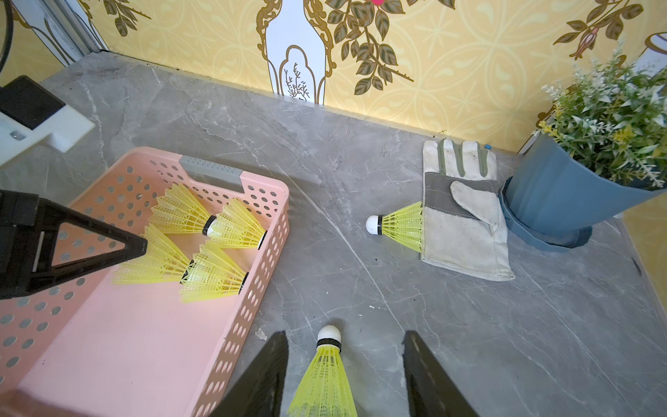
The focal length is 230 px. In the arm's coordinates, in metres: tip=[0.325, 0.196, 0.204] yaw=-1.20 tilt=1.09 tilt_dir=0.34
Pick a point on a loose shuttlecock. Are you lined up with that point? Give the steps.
Loose shuttlecock: at (325, 372)
Where the gripper would land if it went straight down: (332, 372)
Gap right in the image ≈ -0.007 m
Gap up in the image ≈ 0.001 m
Image right, in the arm's axes = (cos(yaw), sin(yaw)) = (cos(-1.20), sin(-1.20)) = (0.362, -0.932)
Image up, in the arm's axes = (-sin(yaw), cos(yaw)) = (0.932, 0.362)
Move = gap right · image right + gap up · image up = -0.007 · (0.362, -0.932) + 0.001 · (0.932, 0.362) = (-0.002, 0.007) m
New position = tip + move = (0.325, 0.196) + (-0.002, 0.007) = (0.323, 0.203) m
Length of the move = √((-0.002)² + 0.007²) = 0.007 m
Lined up (within 0.02 m)? 0.007 < 0.02, so yes
